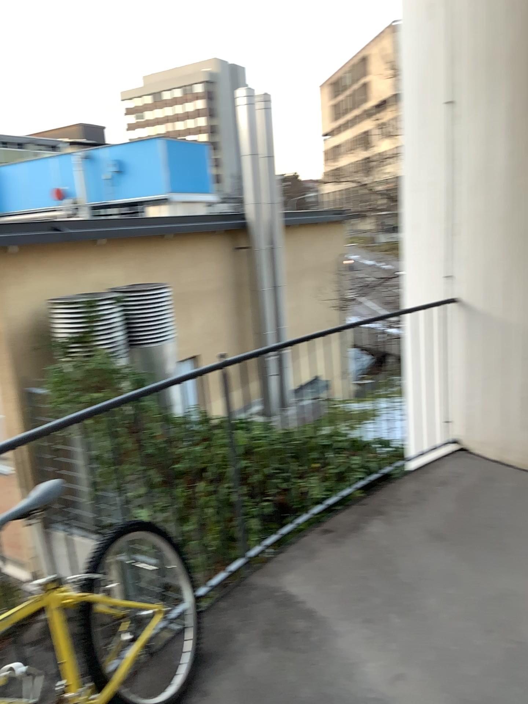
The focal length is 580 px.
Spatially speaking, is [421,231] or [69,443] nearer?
[69,443]

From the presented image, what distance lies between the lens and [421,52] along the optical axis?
12.6ft

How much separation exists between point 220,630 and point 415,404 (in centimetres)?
246

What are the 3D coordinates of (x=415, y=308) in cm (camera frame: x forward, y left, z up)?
(411, -108, 26)

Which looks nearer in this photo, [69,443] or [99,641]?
[99,641]

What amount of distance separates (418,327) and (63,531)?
119 inches

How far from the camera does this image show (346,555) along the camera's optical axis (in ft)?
9.14

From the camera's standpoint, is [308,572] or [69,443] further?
[308,572]

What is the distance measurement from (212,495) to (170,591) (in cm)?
47

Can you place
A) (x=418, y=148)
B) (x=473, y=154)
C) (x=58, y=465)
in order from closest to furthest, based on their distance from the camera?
(x=58, y=465), (x=473, y=154), (x=418, y=148)

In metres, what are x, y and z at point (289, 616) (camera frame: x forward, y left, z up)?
(2.40, -0.11, -1.12)

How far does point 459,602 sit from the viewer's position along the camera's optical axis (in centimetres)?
241

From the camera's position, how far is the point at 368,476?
3.42 m

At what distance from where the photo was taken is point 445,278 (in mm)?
3857

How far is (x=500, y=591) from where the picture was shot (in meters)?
2.46

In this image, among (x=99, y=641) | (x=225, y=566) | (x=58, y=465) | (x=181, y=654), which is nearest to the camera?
(x=99, y=641)

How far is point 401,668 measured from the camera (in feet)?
6.85

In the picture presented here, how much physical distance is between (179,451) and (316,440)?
96 cm

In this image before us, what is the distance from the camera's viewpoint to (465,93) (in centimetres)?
348

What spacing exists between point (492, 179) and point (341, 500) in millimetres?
2054

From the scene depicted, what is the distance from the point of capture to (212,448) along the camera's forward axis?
2576mm

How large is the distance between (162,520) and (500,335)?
7.71 feet

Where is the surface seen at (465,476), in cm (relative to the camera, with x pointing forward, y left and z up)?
(351, -122, -79)
